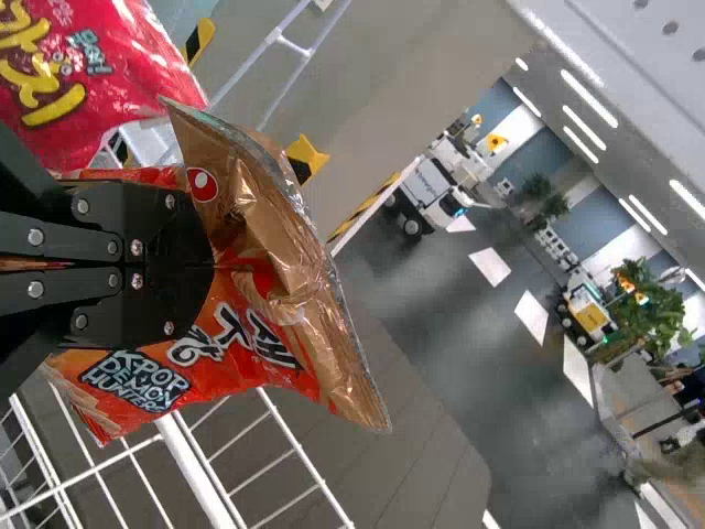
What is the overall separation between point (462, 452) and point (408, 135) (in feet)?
4.003

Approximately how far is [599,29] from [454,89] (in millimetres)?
1581

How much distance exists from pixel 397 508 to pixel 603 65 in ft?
2.262

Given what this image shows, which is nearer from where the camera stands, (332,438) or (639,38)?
(639,38)

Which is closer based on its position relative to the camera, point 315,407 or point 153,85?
point 153,85

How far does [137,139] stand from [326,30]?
65.9cm

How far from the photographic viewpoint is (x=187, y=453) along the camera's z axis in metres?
0.312

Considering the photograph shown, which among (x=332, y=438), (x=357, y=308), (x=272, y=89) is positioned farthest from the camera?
(x=272, y=89)

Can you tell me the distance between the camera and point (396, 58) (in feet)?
4.104

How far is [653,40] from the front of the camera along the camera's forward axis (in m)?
0.176

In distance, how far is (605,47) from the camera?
0.183m

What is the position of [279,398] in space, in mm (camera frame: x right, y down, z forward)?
(-120, 209, 664)

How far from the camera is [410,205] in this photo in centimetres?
417.0

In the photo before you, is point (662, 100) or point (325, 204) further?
point (325, 204)

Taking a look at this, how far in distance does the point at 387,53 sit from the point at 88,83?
3.743 ft

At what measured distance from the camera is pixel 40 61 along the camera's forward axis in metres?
0.257

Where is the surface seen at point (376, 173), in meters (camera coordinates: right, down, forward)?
(0.080, -0.378, 1.857)

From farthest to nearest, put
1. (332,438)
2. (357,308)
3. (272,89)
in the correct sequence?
1. (272,89)
2. (357,308)
3. (332,438)

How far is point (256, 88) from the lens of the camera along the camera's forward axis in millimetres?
1477

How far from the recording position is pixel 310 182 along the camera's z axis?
1.544 meters

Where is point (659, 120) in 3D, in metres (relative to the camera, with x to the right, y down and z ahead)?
(0.124, -0.058, 0.177)

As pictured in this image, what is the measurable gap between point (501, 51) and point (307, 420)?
152.4 centimetres

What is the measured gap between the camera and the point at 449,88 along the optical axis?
161.1cm
